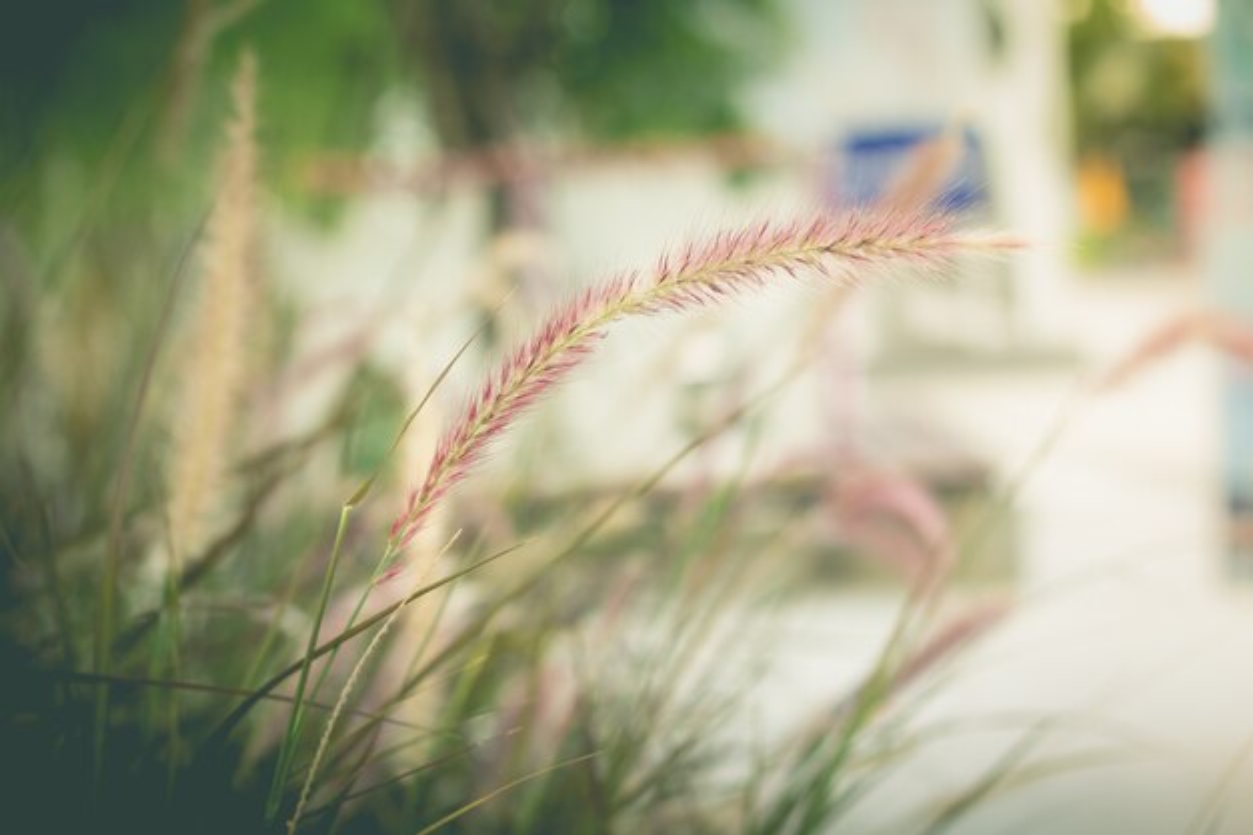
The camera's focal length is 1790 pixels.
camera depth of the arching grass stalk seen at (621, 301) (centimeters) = 52.6
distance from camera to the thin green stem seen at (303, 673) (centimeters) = 54.3
